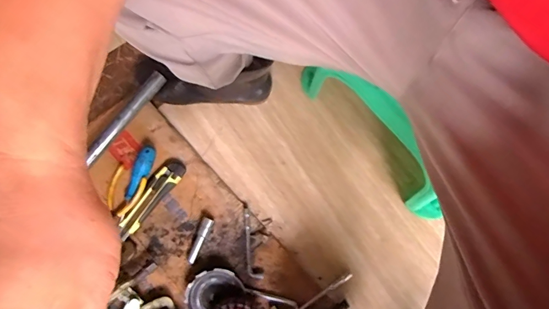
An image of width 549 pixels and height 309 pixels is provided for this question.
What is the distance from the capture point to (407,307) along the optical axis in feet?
2.242

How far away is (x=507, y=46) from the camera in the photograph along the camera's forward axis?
30.9cm

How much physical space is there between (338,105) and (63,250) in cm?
62.8

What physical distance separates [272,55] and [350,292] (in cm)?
43.3

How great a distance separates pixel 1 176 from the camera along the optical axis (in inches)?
7.15

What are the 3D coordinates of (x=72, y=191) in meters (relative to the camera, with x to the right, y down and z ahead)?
(-0.094, 0.017, 0.190)

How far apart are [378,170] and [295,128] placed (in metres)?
0.167

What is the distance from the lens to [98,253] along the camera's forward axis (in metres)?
0.190

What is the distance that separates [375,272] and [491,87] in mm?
449

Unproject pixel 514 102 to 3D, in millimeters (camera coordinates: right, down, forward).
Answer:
(185, -40, 316)

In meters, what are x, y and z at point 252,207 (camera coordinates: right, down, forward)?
(-0.039, 0.093, 0.719)

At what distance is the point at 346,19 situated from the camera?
0.344 m

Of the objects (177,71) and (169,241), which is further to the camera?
(169,241)

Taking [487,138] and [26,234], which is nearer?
[26,234]

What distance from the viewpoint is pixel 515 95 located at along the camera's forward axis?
317mm

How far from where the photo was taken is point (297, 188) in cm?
72.6

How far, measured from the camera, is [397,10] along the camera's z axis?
1.088 ft

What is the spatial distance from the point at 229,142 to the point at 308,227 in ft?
0.701

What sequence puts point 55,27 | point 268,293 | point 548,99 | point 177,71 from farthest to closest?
point 268,293 → point 177,71 → point 548,99 → point 55,27

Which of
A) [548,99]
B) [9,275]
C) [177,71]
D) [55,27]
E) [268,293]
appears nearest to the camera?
[9,275]

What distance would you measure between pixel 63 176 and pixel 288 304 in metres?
0.542

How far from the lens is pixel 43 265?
0.174 m

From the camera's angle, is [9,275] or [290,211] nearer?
[9,275]
